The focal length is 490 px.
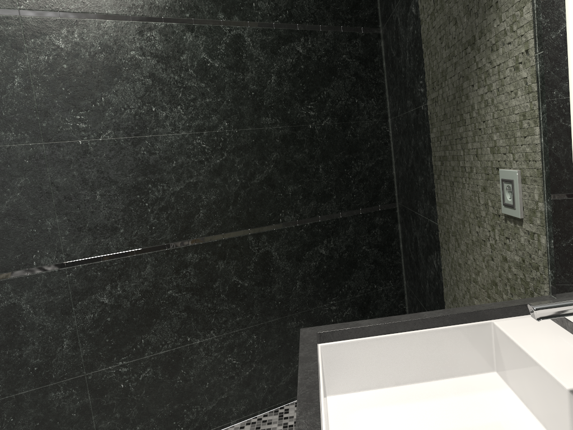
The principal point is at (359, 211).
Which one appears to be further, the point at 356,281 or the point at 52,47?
the point at 356,281

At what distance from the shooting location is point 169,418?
255 cm

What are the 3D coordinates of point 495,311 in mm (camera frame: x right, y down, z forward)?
(319, 235, 1152)

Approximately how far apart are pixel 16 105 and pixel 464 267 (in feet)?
6.68

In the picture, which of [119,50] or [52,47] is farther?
[119,50]

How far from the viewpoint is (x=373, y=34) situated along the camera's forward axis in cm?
310

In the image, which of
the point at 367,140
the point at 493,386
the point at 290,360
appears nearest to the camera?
the point at 493,386

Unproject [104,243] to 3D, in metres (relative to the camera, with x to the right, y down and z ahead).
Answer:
(-1.23, 0.16, 2.35)

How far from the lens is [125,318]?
7.91 ft

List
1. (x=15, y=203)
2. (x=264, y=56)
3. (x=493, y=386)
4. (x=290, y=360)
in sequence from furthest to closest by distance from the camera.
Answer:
(x=290, y=360) → (x=264, y=56) → (x=15, y=203) → (x=493, y=386)

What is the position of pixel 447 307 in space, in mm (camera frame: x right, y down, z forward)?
(403, 441, 2252)

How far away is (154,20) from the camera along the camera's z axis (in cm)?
241

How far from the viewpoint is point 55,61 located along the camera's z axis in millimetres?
2204

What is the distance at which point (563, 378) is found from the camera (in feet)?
2.79

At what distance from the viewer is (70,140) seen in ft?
7.39

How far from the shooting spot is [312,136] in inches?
115

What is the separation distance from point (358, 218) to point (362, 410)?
2095 mm

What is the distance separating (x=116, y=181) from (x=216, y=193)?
1.59ft

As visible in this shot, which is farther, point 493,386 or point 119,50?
point 119,50

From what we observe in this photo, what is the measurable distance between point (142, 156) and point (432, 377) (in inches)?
74.6

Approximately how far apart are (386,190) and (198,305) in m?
1.37

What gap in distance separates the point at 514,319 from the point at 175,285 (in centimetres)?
192

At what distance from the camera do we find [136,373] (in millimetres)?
2452
